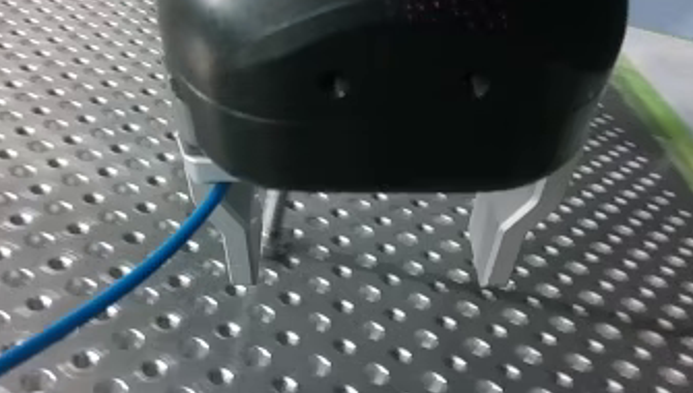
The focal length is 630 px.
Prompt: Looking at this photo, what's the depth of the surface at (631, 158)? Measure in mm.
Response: 409 millimetres.

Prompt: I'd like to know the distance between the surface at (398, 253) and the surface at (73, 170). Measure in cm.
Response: 13.8 centimetres.

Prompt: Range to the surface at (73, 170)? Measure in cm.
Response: 25.6 centimetres.

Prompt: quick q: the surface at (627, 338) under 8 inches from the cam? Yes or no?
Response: No.

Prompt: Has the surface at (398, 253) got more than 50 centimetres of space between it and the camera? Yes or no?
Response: No.

